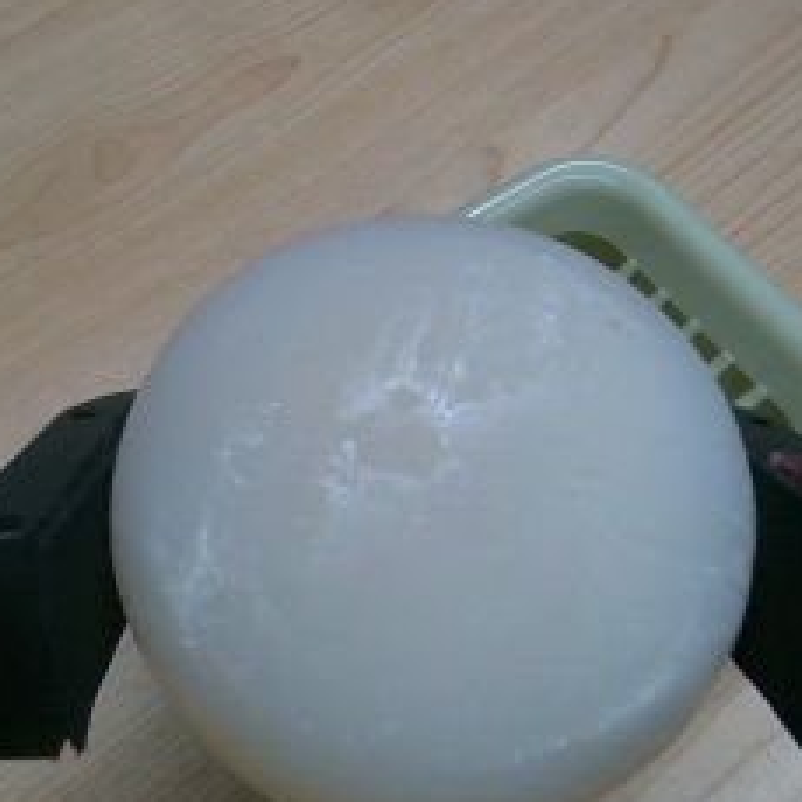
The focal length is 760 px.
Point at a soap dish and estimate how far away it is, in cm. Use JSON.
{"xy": [597, 204], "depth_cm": 15.1}
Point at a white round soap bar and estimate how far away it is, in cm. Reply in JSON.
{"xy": [432, 513], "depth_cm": 6.9}
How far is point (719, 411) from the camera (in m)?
0.078
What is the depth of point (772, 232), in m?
0.182
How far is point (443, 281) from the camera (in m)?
0.077
